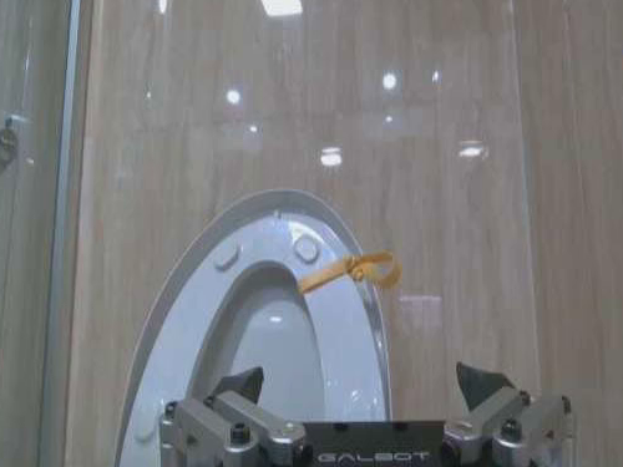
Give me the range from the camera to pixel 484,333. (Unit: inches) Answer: 29.9 inches.
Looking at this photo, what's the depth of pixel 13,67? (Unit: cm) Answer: 109.0 centimeters.
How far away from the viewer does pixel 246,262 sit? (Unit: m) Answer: 0.629 meters.
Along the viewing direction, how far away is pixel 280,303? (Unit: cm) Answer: 62.5 centimeters.
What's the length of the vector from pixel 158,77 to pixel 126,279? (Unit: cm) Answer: 37.5 centimeters.
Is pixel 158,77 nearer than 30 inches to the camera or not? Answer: No.
